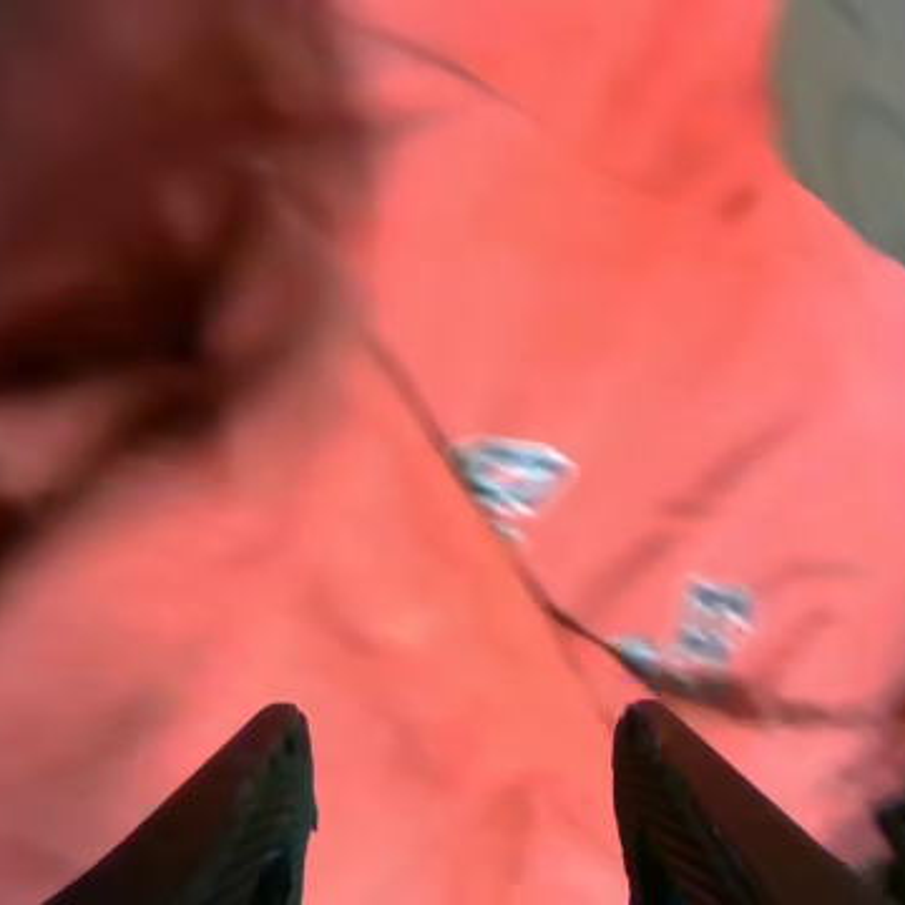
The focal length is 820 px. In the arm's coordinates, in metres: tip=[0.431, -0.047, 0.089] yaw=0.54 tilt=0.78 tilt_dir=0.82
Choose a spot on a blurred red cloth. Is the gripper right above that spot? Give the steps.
Blurred red cloth: pixel (408, 554)
Spot straight below the gripper: (123, 524)
Gap right in the picture ≈ 0.074 m
Gap up in the picture ≈ -0.027 m
Picture right, in the arm's axes = (cos(yaw), sin(yaw)) = (cos(0.54), sin(0.54)) = (0.858, 0.514)
Picture up, in the arm's axes = (-sin(yaw), cos(yaw)) = (-0.514, 0.858)
Move = gap right · picture right + gap up · picture up = 0.074 · (0.858, 0.514) + (-0.027) · (-0.514, 0.858) = (0.077, 0.015) m
Target = tip + move = (0.431, -0.047) + (0.077, 0.015) = (0.508, -0.032) m
Distance to move = √(0.077² + 0.015²) = 0.078 m
Lined up (within 0.02 m)? 0.078 ≥ 0.02, so no
